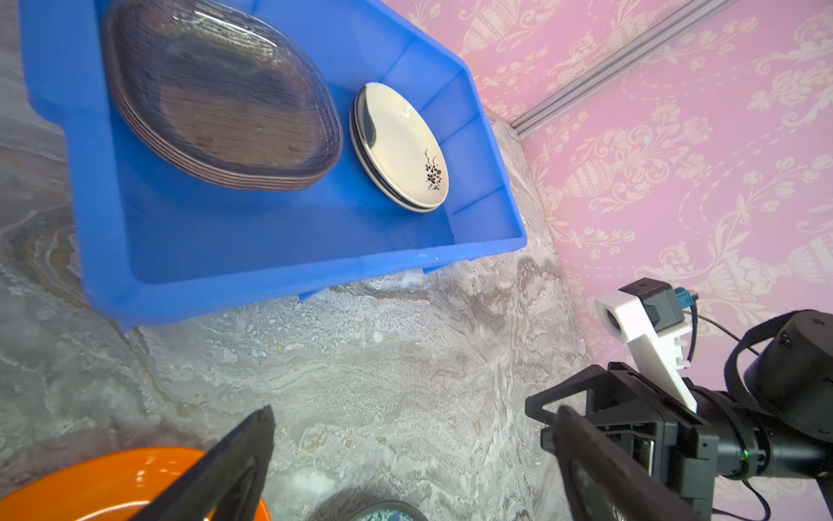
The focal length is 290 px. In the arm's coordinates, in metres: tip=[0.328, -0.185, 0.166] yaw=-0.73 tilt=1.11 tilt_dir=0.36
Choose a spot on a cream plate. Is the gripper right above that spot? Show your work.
Cream plate: pixel (400, 143)
Where the gripper would land: (253, 417)
Error right in the picture: about 0.105 m
Error up in the picture: about 0.282 m
Picture right, in the arm's axes = (cos(yaw), sin(yaw)) = (cos(-0.73), sin(-0.73)) = (0.745, -0.667)
Picture up, in the arm's axes = (-sin(yaw), cos(yaw)) = (0.667, 0.745)
Move = error right * picture right + error up * picture up = 0.105 * (0.745, -0.667) + 0.282 * (0.667, 0.745) = (0.266, 0.140) m
Goal = tip + move = (0.328, -0.185) + (0.266, 0.140) = (0.594, -0.045) m
Length of the move = sqrt(0.266^2 + 0.140^2) = 0.301 m
Lined up (within 0.02 m)? 0.301 >= 0.02, so no
